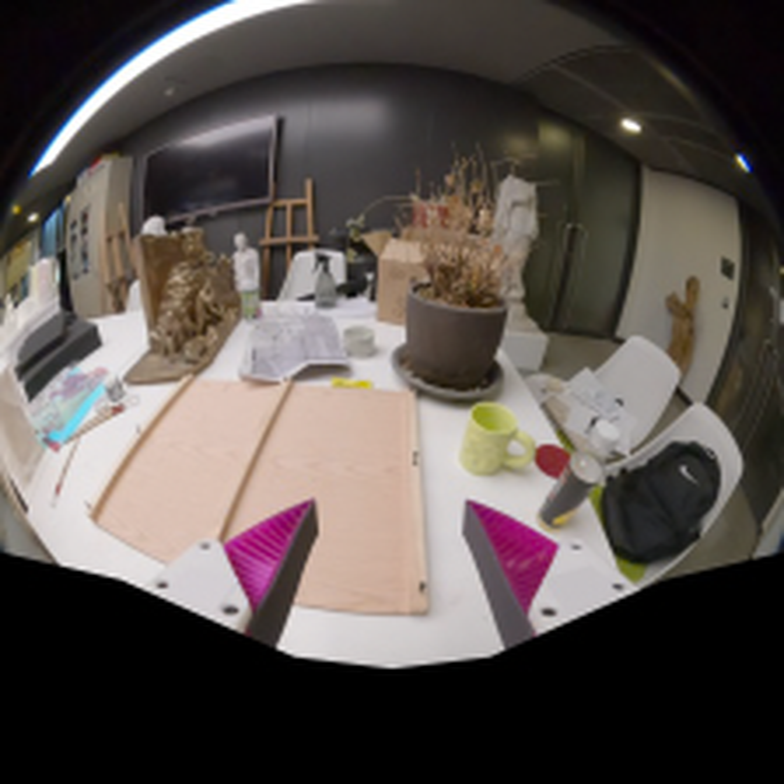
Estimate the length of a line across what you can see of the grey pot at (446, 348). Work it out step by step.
Real span ~ 19.1 cm
Edge pixels: (406, 329), (494, 352)
Apparent span = sqrt((494 - 406)**2 + (352 - 329)**2) = 91 px
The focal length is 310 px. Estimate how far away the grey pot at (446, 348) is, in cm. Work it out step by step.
Depth = focal length * real span / apparent span = 310 * 19.1 / 91 = 65.1 cm
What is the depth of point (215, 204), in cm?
190.4
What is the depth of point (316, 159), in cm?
189.9
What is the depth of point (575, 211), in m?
2.35
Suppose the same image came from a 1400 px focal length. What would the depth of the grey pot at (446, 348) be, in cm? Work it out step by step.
Depth = focal length * real span / apparent span = 1400 * 19.1 / 91 = 293.8 cm
